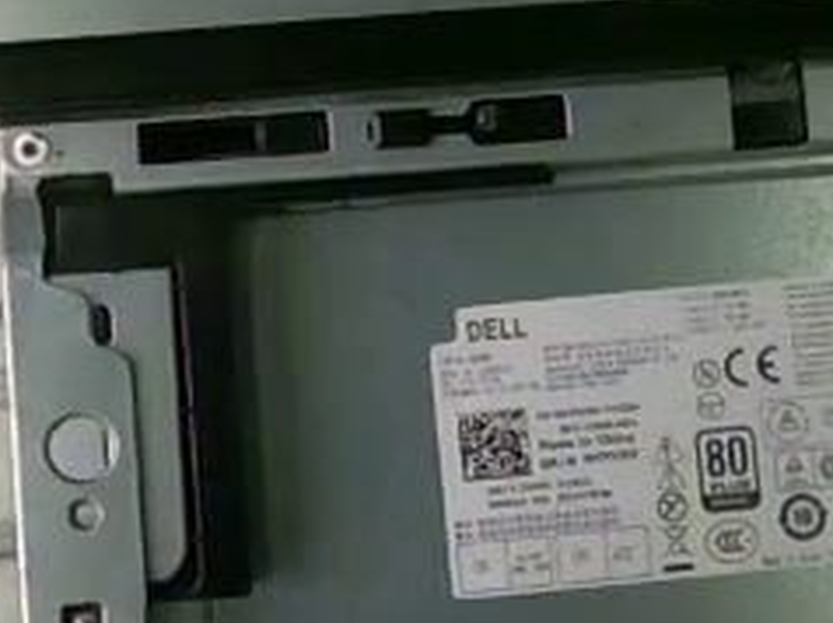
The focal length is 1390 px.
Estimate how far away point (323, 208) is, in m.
0.203
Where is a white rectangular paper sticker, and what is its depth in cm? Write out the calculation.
Position in the image: (705, 428)
Opposite edges: (688, 288), (713, 574)
Size in the image = √((713 − 688)² + (574 − 288)²) = 287 px
Real size ≈ 4.2 cm
Depth = focal length × real size ÷ size in the image = 1390 × 4.2 ÷ 287 = 20.3 cm
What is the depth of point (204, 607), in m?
0.201
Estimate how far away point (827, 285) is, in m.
0.204
